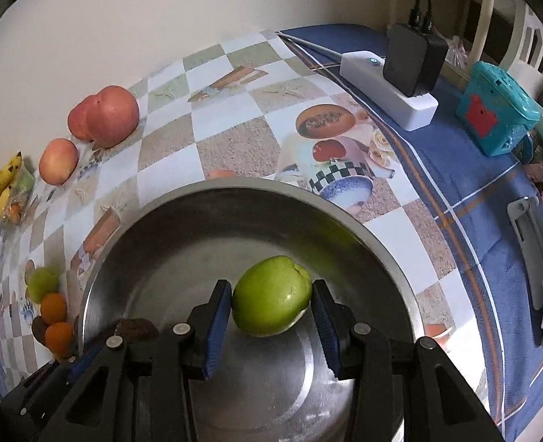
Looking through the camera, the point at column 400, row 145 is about 0.16 meters away.
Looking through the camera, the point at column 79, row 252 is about 0.18 meters away.
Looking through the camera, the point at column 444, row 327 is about 0.11 meters away.
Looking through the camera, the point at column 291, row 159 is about 0.17 meters away.
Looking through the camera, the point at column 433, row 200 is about 0.15 meters away.
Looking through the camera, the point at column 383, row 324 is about 0.11 meters away.
